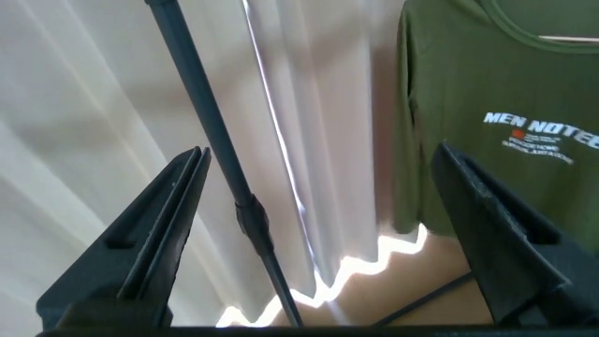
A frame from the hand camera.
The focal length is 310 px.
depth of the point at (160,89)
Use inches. 19.0 inches
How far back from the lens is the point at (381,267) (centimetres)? 108.7 centimetres
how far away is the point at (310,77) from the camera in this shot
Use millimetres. 570 millimetres
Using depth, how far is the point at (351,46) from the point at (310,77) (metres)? 0.091 metres
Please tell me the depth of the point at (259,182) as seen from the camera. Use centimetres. 66.9 centimetres
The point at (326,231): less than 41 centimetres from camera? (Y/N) N
